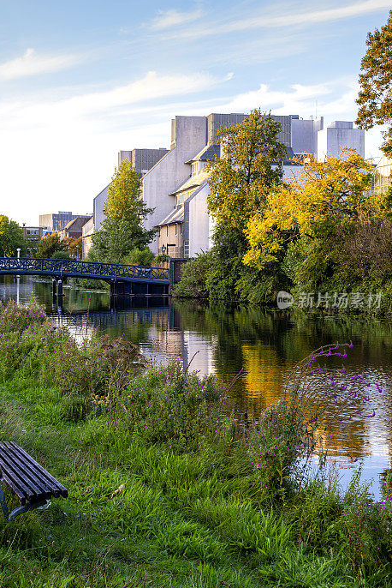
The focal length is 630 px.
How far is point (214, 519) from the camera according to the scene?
5.84 meters

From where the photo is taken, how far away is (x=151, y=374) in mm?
9611

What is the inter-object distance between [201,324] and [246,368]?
43.7 feet

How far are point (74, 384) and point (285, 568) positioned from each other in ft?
20.9

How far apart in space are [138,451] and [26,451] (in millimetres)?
1264

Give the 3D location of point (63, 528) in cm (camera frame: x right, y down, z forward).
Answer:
(-105, 186, 499)

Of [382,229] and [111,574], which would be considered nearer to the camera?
[111,574]

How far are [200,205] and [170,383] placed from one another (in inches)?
2153

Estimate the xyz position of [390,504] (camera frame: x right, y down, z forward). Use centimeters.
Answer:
(168, 181, 548)

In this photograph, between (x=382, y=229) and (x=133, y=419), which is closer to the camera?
(x=133, y=419)

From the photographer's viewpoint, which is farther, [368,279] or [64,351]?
[368,279]

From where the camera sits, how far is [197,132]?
76.8 metres

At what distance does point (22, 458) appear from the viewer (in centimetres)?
551

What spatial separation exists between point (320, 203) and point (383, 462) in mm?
28898

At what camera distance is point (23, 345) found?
13531 mm

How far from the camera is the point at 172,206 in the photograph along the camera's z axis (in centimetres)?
7875

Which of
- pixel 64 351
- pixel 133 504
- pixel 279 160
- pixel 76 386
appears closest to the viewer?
pixel 133 504

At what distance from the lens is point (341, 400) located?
12.5 m

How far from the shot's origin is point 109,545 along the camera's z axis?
4.78m

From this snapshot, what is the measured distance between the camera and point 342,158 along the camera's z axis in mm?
37530

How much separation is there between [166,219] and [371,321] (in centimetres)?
4837

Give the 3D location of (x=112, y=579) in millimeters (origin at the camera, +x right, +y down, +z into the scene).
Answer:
(-523, 1790, 3941)

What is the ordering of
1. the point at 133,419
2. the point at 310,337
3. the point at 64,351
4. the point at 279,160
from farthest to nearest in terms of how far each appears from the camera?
the point at 279,160
the point at 310,337
the point at 64,351
the point at 133,419
